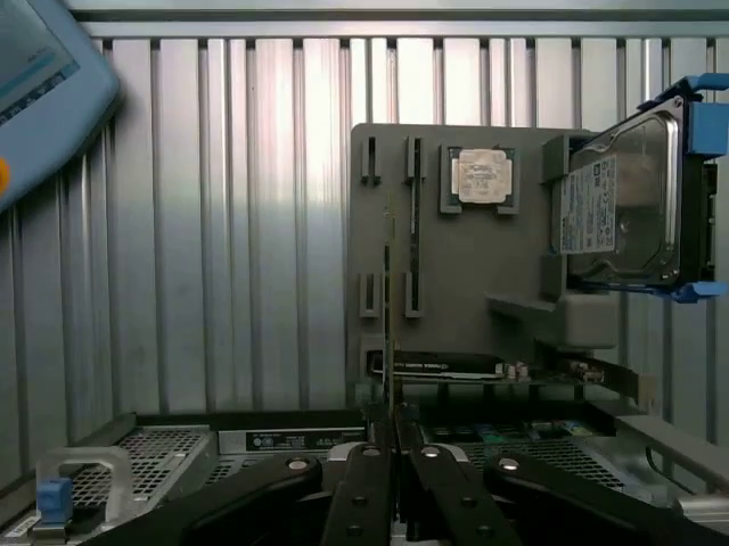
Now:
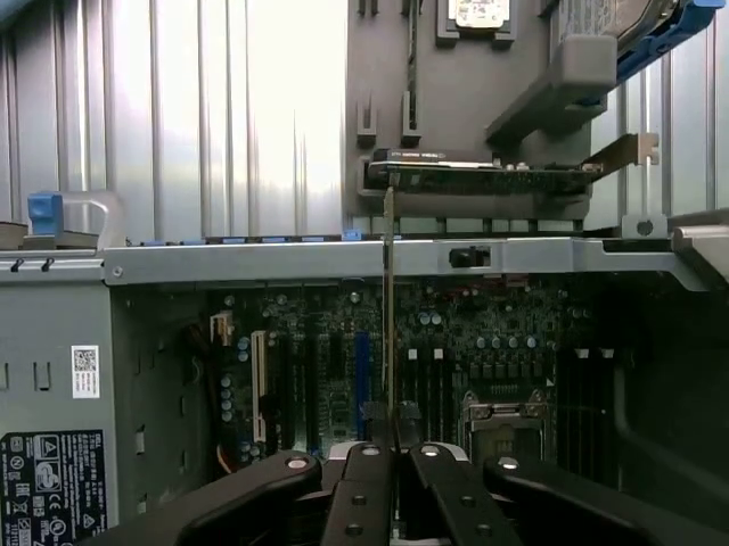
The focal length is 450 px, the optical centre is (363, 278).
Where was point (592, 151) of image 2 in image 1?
hidden
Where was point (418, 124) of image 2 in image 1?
[420, 305]
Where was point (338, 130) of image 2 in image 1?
[341, 298]
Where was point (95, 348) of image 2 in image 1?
out of view
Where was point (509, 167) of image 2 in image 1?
[511, 374]
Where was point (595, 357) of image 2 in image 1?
hidden
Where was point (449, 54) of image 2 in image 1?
[451, 223]
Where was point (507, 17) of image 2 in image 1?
[509, 192]
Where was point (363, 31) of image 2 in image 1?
[366, 201]
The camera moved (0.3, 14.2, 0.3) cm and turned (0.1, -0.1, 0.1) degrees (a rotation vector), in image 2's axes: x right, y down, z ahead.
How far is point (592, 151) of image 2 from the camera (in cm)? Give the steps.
Same point in image 1: hidden, so can't triangulate
Depth ~ 38.3 cm
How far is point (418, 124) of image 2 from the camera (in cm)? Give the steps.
Same point in image 1: (420, 305)
Lens distortion: small
With the camera's turn undone = (420, 305) rotated by (-0.1, 0.1, -0.1) degrees = (421, 306)
Disparity in y = 306 - 124 = 182 px
Pixels from centre = 306 - 278 = 28 px
Depth = (focal length * move down - pixels from centre * move ahead) / disparity = (450 * 14.2 - 28 * 0.3) / 182 = (6390 - 8.4) / 182 = 6381.6 / 182 = 35.1 cm
